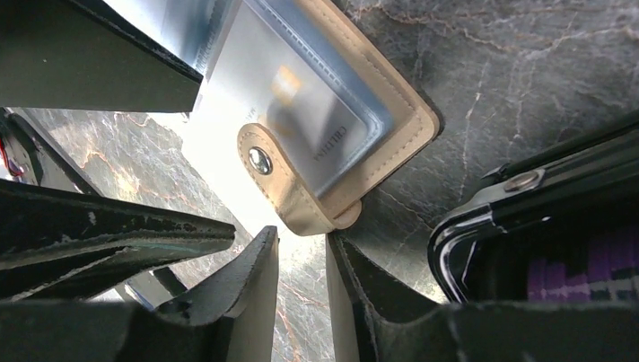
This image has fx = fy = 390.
Query: What's the z-distance of point x=372, y=299 from the camera? [cm]
Result: Its depth is about 7.8cm.
Query: How far off is point x=78, y=106 from whoever took this picture? [cm]
Result: Depth: 13.0cm.
Query: Tell me which of point x=490, y=271 and point x=415, y=226 is more distant from the lens.
Result: The more distant is point x=415, y=226.
Query: Say how far point x=78, y=106 is from point x=372, y=299. [cm]
Result: roughly 11.8cm
